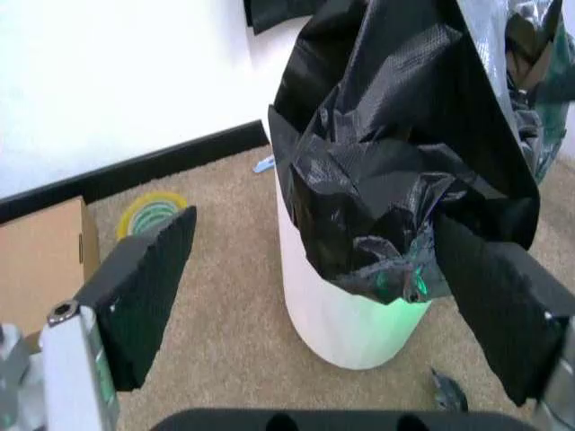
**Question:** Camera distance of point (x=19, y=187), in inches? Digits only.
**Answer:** 18.9

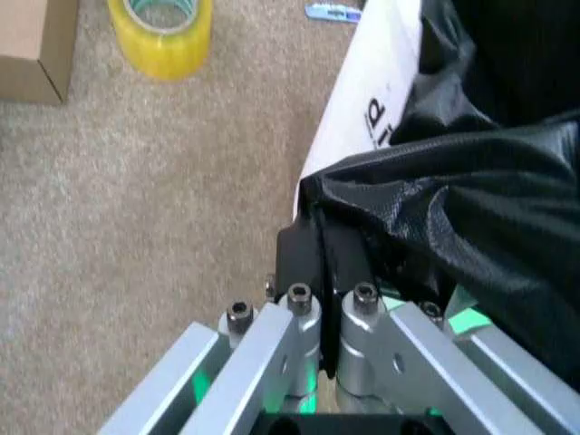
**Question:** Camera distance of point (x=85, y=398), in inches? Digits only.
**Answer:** 10.7

